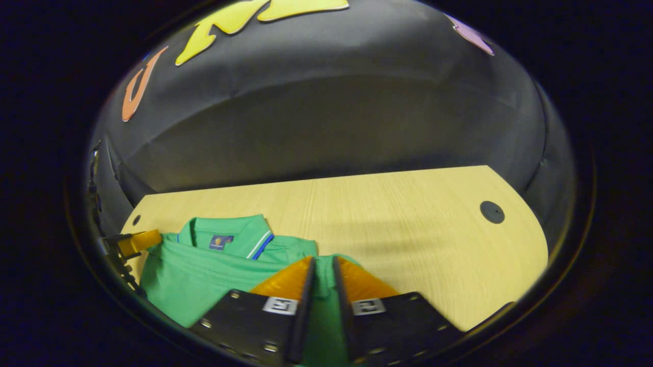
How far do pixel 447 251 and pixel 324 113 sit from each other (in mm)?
257

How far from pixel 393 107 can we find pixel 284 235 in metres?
0.254

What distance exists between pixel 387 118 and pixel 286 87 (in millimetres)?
157

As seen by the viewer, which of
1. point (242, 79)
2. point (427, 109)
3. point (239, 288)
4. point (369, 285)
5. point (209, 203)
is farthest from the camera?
point (209, 203)

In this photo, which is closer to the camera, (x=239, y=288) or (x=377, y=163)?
(x=239, y=288)

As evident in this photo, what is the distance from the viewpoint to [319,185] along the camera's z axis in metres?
0.267

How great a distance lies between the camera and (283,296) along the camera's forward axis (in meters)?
0.072

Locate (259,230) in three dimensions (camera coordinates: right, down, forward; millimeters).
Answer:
(-87, 61, 190)

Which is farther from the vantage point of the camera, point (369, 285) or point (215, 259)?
point (215, 259)

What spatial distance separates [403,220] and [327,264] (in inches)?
4.32

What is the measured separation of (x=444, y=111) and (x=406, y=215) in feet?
0.697

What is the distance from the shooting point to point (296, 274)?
0.333 feet

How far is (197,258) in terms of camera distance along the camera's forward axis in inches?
5.52

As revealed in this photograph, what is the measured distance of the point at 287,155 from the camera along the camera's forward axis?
10.38 inches

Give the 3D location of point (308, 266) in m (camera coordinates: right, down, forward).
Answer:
(-0.015, 0.072, 0.118)

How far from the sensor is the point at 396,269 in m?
0.134

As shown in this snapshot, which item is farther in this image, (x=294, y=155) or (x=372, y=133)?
(x=294, y=155)

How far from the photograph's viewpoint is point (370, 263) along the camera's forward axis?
145 mm

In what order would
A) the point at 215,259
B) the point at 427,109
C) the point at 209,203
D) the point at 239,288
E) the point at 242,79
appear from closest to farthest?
the point at 239,288 < the point at 215,259 < the point at 242,79 < the point at 427,109 < the point at 209,203

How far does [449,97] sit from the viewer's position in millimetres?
177

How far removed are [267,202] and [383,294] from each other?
0.724 ft

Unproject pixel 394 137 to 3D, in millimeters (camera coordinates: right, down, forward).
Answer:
(108, -92, 242)

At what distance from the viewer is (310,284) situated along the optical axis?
0.296 ft
